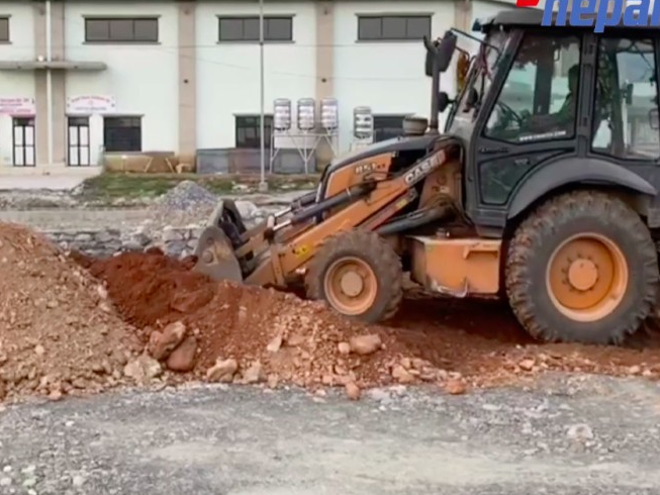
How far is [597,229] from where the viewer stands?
7.64m

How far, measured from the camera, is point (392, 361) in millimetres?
6919

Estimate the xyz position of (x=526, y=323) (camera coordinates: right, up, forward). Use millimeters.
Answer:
(1524, -592, 7763)

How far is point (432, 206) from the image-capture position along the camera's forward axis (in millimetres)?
8166

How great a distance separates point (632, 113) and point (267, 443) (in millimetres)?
4165

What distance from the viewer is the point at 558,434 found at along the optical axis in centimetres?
583

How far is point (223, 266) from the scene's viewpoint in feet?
26.4

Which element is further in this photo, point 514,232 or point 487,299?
point 487,299

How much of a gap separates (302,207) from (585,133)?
2405 millimetres

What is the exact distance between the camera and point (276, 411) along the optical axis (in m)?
6.24

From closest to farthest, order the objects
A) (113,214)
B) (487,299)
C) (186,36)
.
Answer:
(487,299) < (113,214) < (186,36)

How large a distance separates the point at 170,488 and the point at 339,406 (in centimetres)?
164

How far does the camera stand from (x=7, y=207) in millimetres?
20639

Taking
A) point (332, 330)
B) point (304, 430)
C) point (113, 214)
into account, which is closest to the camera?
point (304, 430)

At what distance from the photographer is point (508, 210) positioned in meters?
7.78

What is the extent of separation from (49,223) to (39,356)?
10.3 meters

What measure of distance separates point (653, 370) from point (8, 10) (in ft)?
107

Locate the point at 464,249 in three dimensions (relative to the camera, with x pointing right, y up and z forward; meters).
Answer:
(1.05, -0.01, 7.80)

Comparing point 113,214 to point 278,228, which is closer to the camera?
point 278,228

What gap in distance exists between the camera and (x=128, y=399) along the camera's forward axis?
21.1 feet

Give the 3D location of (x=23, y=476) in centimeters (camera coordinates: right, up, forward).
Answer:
(-155, -116, 507)

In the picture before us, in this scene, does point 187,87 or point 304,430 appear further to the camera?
point 187,87

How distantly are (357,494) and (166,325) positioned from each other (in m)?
2.92
